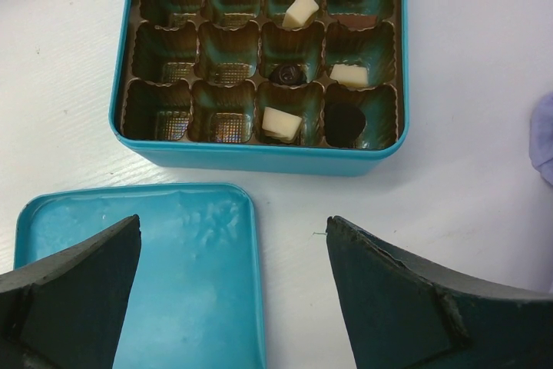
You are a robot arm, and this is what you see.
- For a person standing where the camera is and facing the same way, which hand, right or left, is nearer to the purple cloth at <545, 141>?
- Right.
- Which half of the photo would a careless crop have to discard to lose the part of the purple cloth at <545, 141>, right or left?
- Right.
